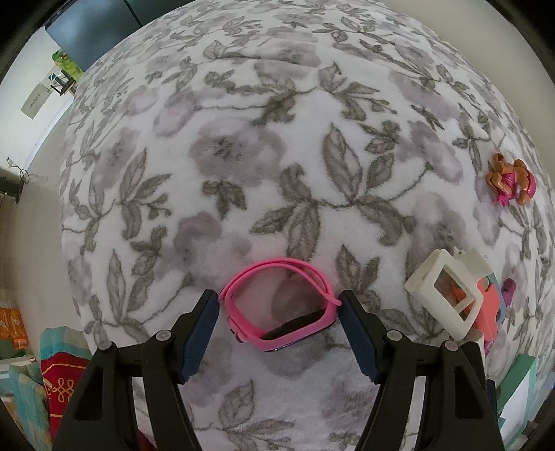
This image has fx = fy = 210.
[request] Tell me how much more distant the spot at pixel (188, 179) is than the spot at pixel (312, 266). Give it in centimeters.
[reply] 2.4 cm.
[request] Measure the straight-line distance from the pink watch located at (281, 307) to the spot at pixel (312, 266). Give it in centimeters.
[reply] 3.2 cm.
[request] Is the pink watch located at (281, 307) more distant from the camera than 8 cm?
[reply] Yes.
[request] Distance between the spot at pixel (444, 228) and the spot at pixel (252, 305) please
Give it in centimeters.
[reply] 14.8 cm.
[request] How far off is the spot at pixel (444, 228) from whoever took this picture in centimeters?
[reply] 12.3 cm.
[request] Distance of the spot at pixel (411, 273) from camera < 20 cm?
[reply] Yes.
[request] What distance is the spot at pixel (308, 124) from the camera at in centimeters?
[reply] 14.2 cm.
